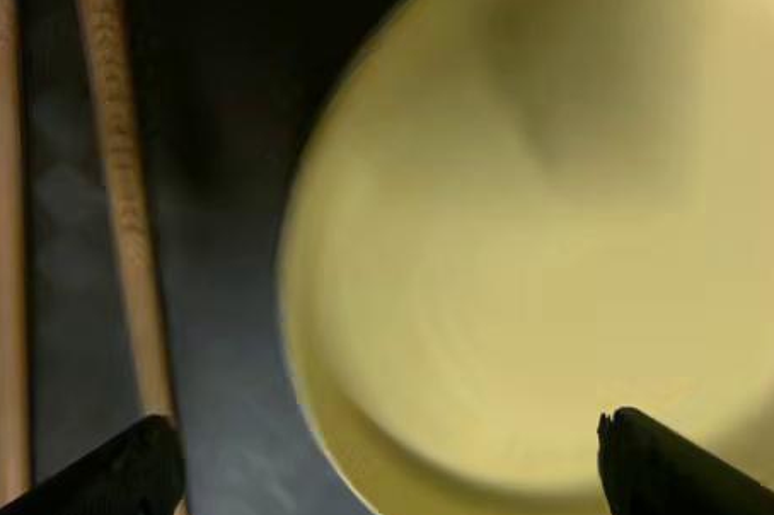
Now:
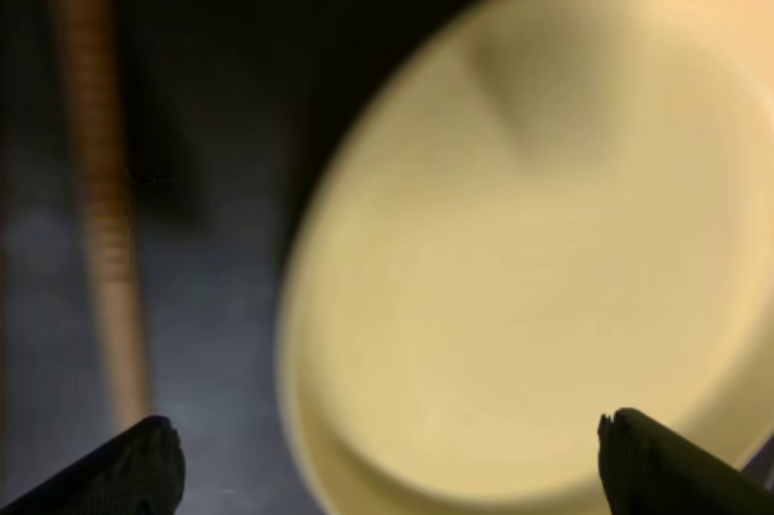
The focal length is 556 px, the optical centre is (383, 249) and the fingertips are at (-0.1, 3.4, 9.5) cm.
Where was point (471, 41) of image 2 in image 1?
[475, 13]
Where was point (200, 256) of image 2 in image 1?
[210, 214]
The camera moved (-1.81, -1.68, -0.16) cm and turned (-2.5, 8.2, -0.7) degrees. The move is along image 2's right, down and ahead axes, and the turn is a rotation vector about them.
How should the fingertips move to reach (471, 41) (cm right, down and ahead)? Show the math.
Same point in image 1: (475, 13)
Lens distortion: small
Without the rotation = (475, 13) rotated by (2.5, -8.2, 0.7) degrees = (399, -12)
Parallax in x = 399 - 471 = -72 px
Pixels from centre = 399 - 383 = 16 px
Depth = (focal length * move right - pixels from centre * move ahead) / parallax = (556 * (-1.81) - 16 * (-0.16)) / (-72) = (-1006.36 - (-2.56)) / (-72) = -1003.8 / (-72) = 13.9 cm
Right of the camera = (x - centre x) * depth / focal length = (471 - 383) * 13.9 / 556 = 2.2 cm
Down from the camera = (y - centre y) * depth / focal length = (41 - 249) * 13.9 / 556 = -5.2 cm
Offset = (right, down, depth) - fingertips = (2.2, -5.2, 13.9) - (-0.1, 3.4, 9.5) = (2.3, -8.6, 4.4) cm
Would closing now pinch that exact spot? no
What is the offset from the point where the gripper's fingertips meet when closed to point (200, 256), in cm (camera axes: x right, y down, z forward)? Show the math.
Same point in image 1: (210, 214)
Lens distortion: small
Without the rotation = (210, 214) rotated by (2.5, -8.2, 0.7) degrees = (118, 184)
Parallax in x = 118 - 200 = -82 px
Pixels from centre = 118 - 383 = -265 px
Depth = (focal length * move right - pixels from centre * move ahead) / parallax = (556 * (-1.81) - (-265) * (-0.16)) / (-82) = (-1006.36 - 42.4) / (-82) = -1048.76 / (-82) = 12.8 cm
Right of the camera = (x - centre x) * depth / focal length = (200 - 383) * 12.8 / 556 = -4.2 cm
Down from the camera = (y - centre y) * depth / focal length = (256 - 249) * 12.8 / 556 = 0.2 cm
Offset = (right, down, depth) - fingertips = (-4.2, 0.2, 12.8) - (-0.1, 3.4, 9.5) = (-4.1, -3.2, 3.3) cm
Would closing now pinch that exact spot? no
